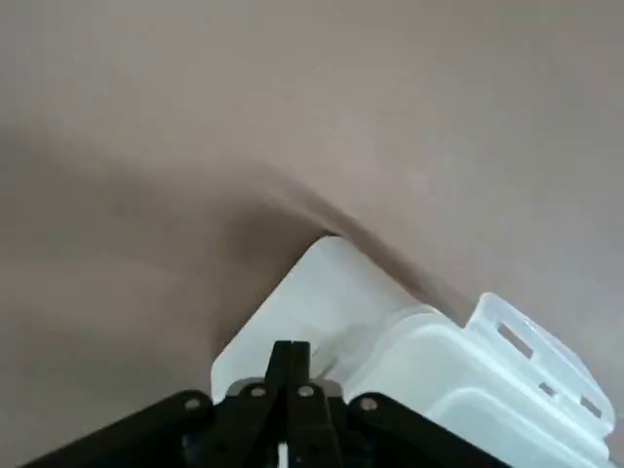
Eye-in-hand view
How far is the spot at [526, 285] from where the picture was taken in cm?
33
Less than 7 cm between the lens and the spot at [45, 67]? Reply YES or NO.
NO
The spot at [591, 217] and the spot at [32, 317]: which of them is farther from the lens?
spot at [591, 217]
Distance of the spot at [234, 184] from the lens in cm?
22
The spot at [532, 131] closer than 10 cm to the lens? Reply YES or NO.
NO
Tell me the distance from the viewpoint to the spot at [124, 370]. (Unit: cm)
24
